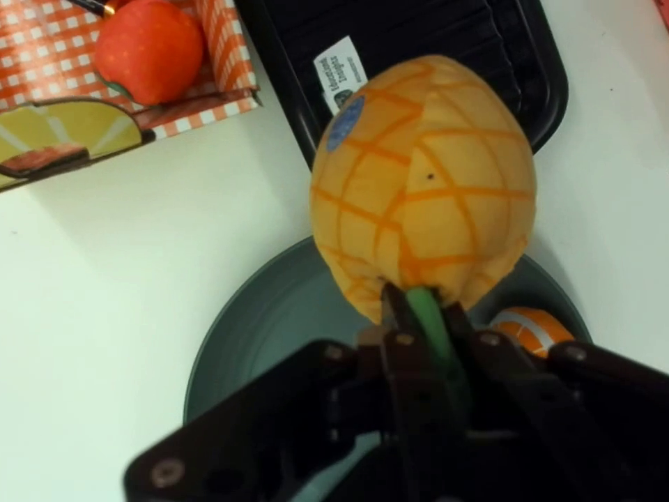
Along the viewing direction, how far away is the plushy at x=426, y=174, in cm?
14 cm
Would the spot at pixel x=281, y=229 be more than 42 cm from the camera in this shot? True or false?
false
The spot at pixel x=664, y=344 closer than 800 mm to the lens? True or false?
true
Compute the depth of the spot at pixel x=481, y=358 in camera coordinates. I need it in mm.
123 mm
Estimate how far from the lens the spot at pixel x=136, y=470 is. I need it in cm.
8 cm
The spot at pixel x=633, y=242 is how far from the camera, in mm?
334 mm
